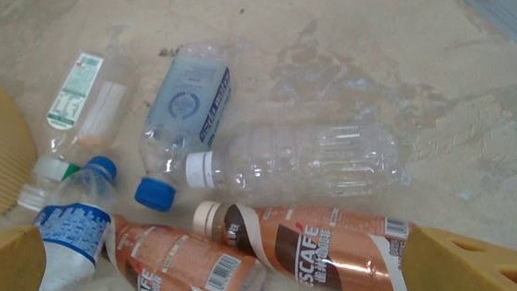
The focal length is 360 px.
### If the goal is to close the gap to the brown-labelled bottle at (339,251), should the gripper travel up or down in the image? Return JSON.
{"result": "down"}

### With the brown-labelled bottle at (339,251) as the reference, is the blue-capped bottle at (187,111) to its left or right in the image? Return JSON.
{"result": "left"}

### With respect to the picture, does the brown-labelled bottle at (339,251) head down or up to reach the blue-capped bottle at (187,111)? Return JSON.
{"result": "up"}

